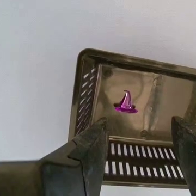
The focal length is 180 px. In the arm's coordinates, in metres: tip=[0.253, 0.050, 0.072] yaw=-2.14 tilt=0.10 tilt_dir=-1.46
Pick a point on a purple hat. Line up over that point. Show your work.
Purple hat: at (126, 102)
Where the gripper would land: (127, 96)
Error right in the picture ≈ -0.001 m
Error up in the picture ≈ -0.006 m
Picture right, in the arm's axes = (cos(yaw), sin(yaw)) = (cos(-2.14), sin(-2.14)) = (-0.539, -0.842)
Picture up, in the arm's axes = (-sin(yaw), cos(yaw)) = (0.842, -0.539)
Move = error right × picture right + error up × picture up = -0.001 × (-0.539, -0.842) + (-0.006) × (0.842, -0.539) = (-0.005, 0.004) m
Target = tip + move = (0.253, 0.050) + (-0.005, 0.004) = (0.248, 0.054) m
Length of the move = √((-0.005)² + 0.004²) = 0.006 m
Lined up to begin with (within 0.02 m)? 0.006 < 0.02, so yes
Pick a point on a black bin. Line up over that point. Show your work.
Black bin: at (167, 115)
Where the gripper would land: (127, 96)
Error right in the picture ≈ 0.044 m
Error up in the picture ≈ -0.023 m
Picture right, in the arm's axes = (cos(yaw), sin(yaw)) = (cos(-2.14), sin(-2.14)) = (-0.539, -0.842)
Picture up, in the arm's axes = (-sin(yaw), cos(yaw)) = (0.842, -0.539)
Move = error right × picture right + error up × picture up = 0.044 × (-0.539, -0.842) + (-0.023) × (0.842, -0.539) = (-0.043, -0.025) m
Target = tip + move = (0.253, 0.050) + (-0.043, -0.025) = (0.210, 0.025) m
Length of the move = √((-0.043)² + (-0.025)²) = 0.050 m
Lined up to begin with (within 0.02 m)? 0.050 ≥ 0.02, so no
